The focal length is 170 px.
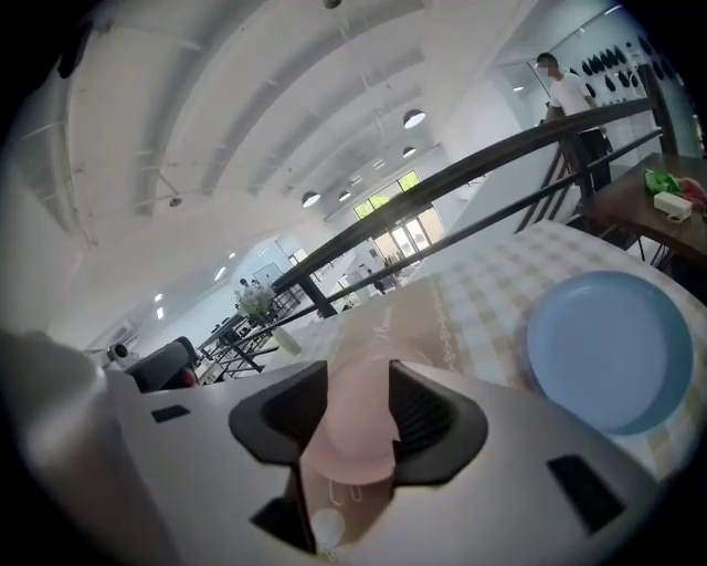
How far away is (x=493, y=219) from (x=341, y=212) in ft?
24.70

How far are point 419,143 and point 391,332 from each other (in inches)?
295.37

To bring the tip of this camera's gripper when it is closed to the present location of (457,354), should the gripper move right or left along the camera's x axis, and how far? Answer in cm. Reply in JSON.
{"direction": "right", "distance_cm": 18.2}

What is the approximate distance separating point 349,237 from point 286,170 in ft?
16.43

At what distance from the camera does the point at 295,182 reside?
4.92 m

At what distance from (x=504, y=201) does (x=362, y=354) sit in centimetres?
238.0

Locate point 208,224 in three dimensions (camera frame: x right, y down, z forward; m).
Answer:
(-3.356, -1.276, 2.936)

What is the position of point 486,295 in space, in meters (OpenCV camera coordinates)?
(0.282, 0.031, 0.311)

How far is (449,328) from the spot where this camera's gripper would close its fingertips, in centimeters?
28.6

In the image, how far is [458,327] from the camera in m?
0.30

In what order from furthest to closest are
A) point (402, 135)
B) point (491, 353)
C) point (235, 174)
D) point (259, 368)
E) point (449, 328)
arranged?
point (402, 135) → point (235, 174) → point (259, 368) → point (449, 328) → point (491, 353)

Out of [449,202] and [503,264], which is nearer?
[503,264]

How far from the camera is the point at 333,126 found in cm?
340.5

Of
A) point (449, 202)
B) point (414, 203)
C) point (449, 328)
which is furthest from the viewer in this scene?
point (449, 202)

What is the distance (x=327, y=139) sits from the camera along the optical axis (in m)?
3.81

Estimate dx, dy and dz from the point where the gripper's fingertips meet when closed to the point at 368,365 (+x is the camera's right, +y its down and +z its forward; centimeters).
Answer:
(3.1, 12.4, 22.4)

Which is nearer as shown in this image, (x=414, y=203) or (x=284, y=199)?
(x=414, y=203)

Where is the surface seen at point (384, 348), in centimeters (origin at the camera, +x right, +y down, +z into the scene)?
(5.8, 14.1, 33.5)

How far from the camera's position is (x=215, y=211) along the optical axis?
3161 millimetres

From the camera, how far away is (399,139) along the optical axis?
16.819 feet

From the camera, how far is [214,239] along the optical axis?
9.877ft

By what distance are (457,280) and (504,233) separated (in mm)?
2100

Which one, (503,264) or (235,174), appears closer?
(503,264)

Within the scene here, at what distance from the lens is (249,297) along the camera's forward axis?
53.6cm

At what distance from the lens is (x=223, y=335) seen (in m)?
1.42

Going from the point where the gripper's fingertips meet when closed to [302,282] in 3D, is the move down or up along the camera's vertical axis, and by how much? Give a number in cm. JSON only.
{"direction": "up", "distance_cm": 4.8}

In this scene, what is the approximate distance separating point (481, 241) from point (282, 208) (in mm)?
5620
